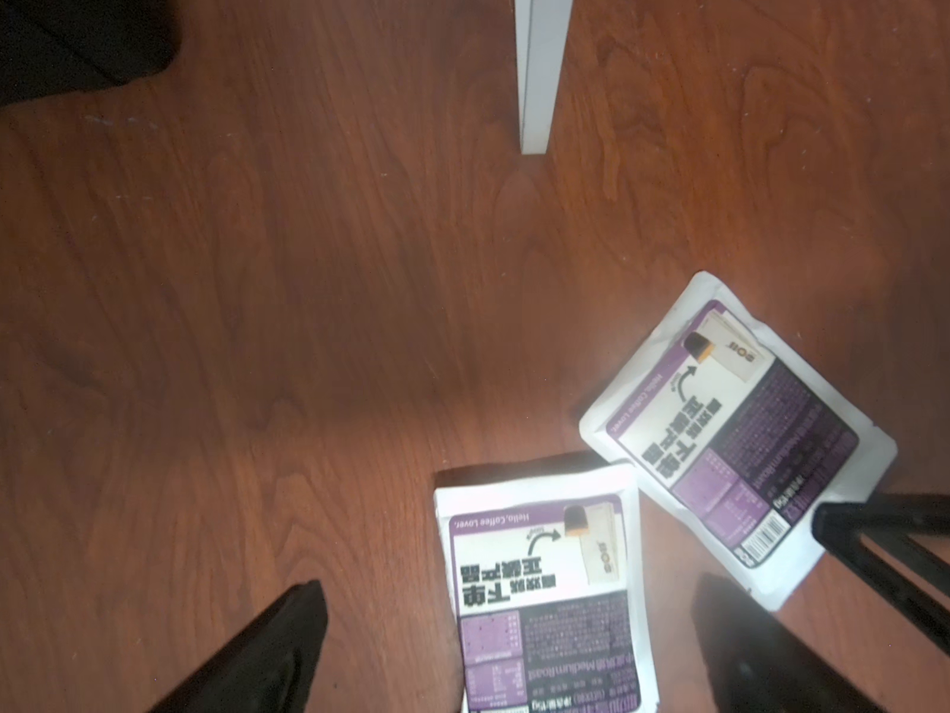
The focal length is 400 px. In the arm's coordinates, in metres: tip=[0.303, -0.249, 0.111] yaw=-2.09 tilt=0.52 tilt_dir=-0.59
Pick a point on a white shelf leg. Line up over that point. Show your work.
White shelf leg: at (538, 73)
Spot straight below the gripper: (506, 491)
Offset right in the picture: about 0.009 m
Offset up in the picture: about 0.145 m
Picture right, in the arm's axes = (cos(yaw), sin(yaw)) = (cos(-2.09), sin(-2.09)) = (-0.496, -0.868)
Picture up, in the arm's axes = (-sin(yaw), cos(yaw)) = (0.868, -0.496)
Move = offset right * picture right + offset up * picture up = 0.009 * (-0.496, -0.868) + 0.145 * (0.868, -0.496) = (0.121, -0.080) m
New position = tip + move = (0.303, -0.249) + (0.121, -0.080) = (0.424, -0.329) m
Distance to move = sqrt(0.121^2 + (-0.080)^2) = 0.145 m
Lined up already (within 0.02 m)? 0.145 >= 0.02, so no
